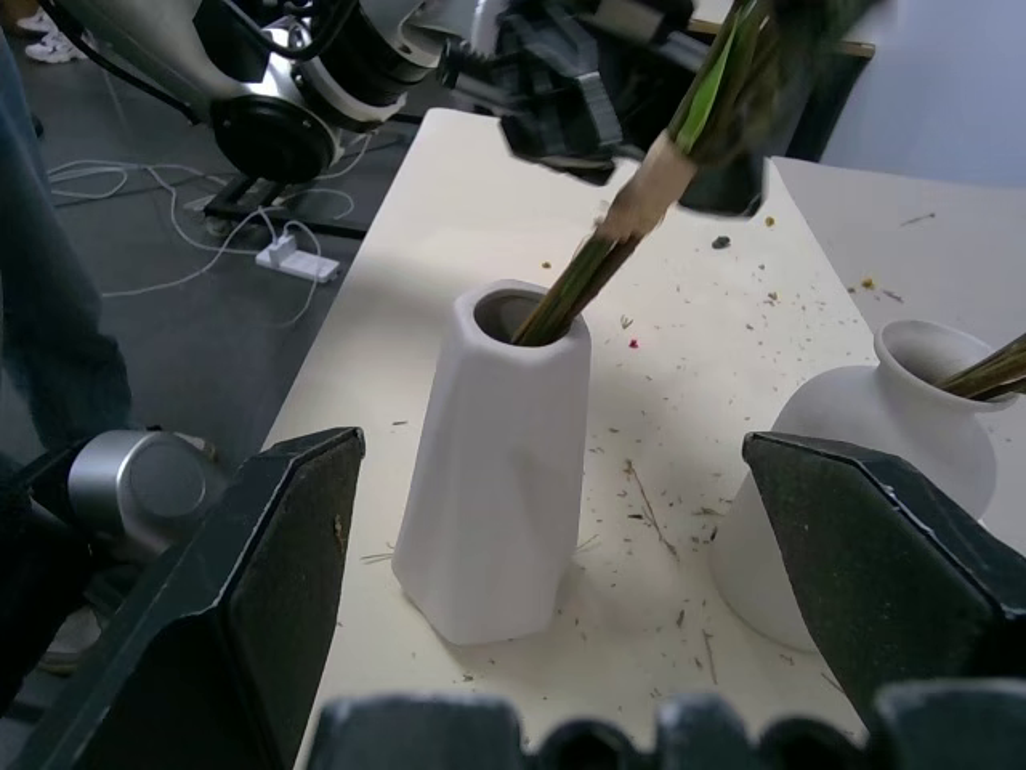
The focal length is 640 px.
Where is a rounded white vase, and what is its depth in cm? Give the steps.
Position in the image: (486, 544)
Opposite edges: (418, 446), (580, 484)
Span in pixels = sqrt((580 - 418)^2 + (484 - 446)^2) = 166 px
Actual span: about 5.6 cm
Depth = focal length * actual span / span in pixels = 640 * 5.6 / 166 = 21.6 cm
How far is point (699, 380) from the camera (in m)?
0.397
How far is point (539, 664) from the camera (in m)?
0.251
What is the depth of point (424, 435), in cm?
21.4
